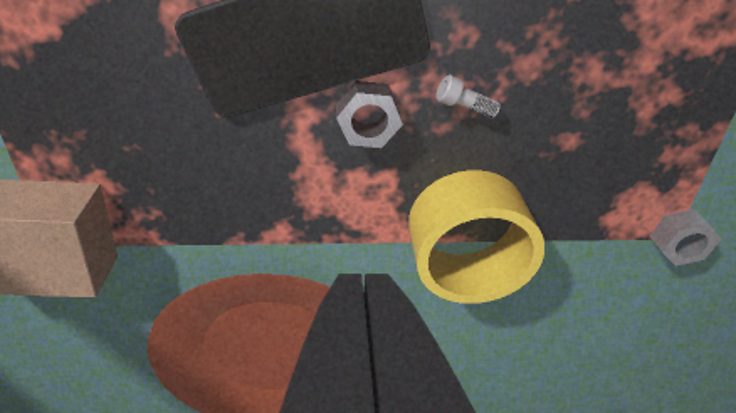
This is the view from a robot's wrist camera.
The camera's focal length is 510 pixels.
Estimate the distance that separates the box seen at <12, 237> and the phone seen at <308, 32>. 24.6 cm
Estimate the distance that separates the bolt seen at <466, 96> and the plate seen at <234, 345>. 31.7 cm
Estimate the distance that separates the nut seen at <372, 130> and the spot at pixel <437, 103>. 4.9 cm
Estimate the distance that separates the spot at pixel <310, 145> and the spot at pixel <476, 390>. 34.2 cm
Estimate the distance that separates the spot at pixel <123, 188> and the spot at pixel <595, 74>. 34.8 cm
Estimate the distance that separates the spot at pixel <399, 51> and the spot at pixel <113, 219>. 25.7 cm
